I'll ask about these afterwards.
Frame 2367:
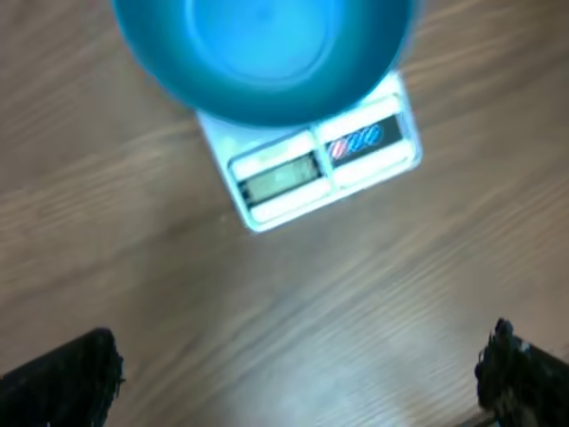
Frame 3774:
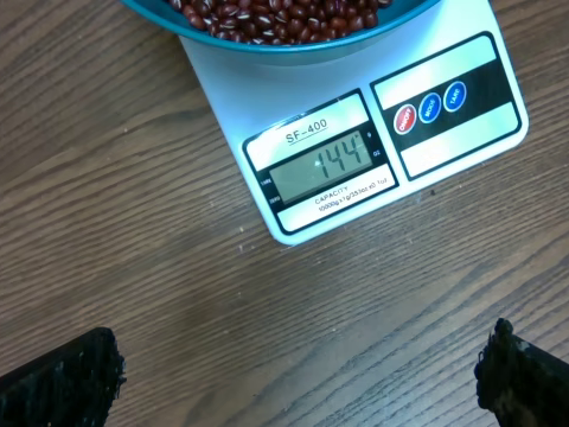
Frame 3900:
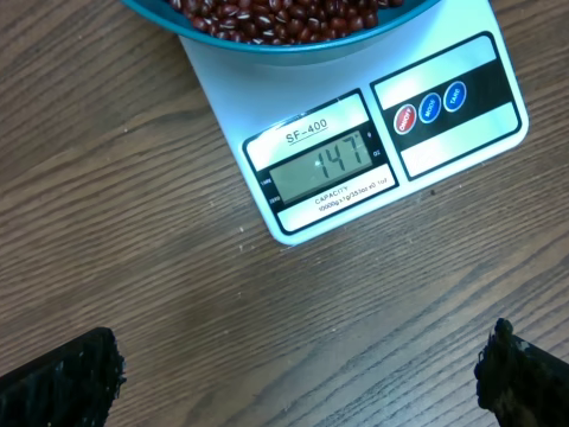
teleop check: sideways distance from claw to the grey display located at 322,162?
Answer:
0.008 metres right
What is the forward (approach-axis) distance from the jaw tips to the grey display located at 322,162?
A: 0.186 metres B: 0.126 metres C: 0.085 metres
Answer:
B
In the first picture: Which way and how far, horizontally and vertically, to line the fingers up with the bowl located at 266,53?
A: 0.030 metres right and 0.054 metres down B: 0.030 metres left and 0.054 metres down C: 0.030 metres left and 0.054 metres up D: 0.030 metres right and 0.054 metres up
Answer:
C
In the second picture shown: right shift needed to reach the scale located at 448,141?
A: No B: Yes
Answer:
B
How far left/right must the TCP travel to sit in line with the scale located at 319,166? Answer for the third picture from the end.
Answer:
0.009 metres right
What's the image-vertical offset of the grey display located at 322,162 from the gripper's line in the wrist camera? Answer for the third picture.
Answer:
0.006 metres up
